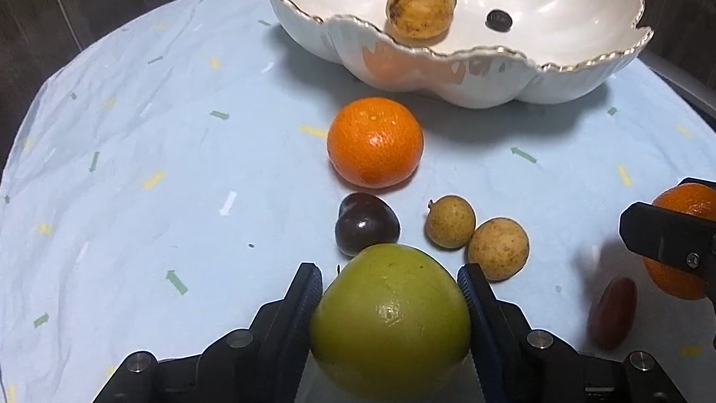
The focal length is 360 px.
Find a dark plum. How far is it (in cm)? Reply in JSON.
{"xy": [366, 230], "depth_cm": 14.1}
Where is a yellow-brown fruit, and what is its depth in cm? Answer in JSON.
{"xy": [421, 10], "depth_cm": 21.5}
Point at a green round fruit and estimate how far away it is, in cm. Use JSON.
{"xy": [391, 321], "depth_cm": 8.3}
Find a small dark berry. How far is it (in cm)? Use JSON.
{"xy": [499, 19], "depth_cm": 25.3}
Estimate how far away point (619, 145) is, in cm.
19.5
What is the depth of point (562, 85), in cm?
15.8
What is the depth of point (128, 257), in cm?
14.5
